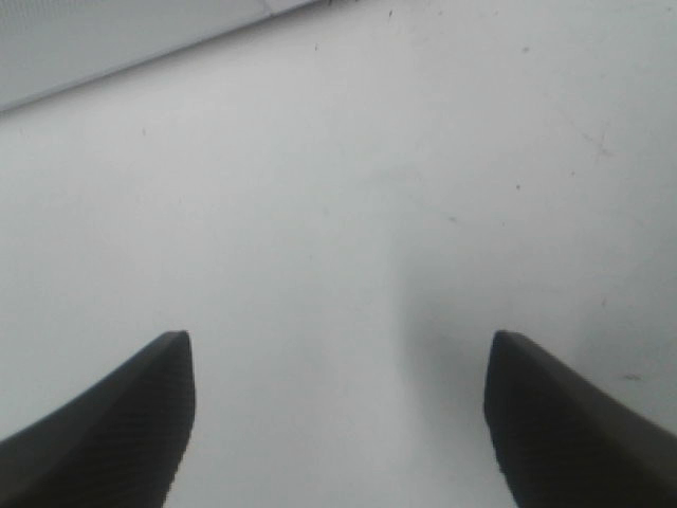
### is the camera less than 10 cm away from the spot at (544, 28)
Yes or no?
no

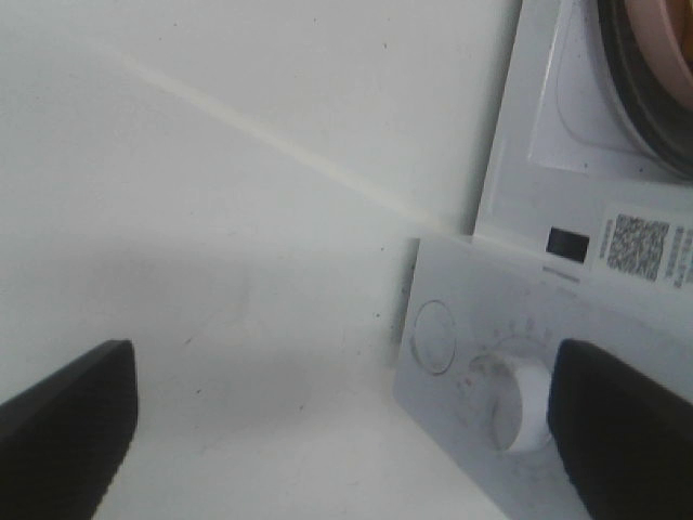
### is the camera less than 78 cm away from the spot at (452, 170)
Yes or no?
yes

